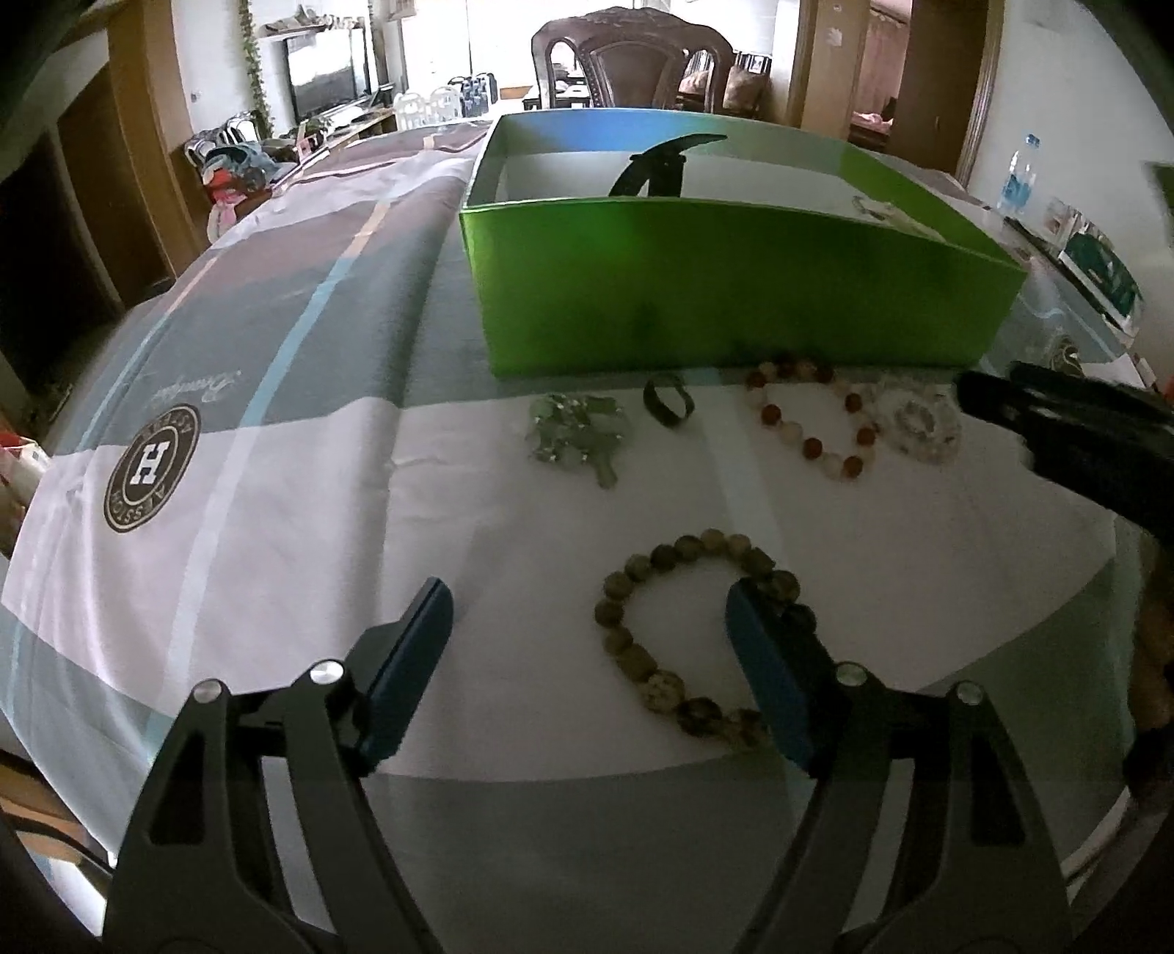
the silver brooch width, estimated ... 1.3 inches.
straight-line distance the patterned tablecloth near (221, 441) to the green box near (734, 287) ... 9.1 inches.
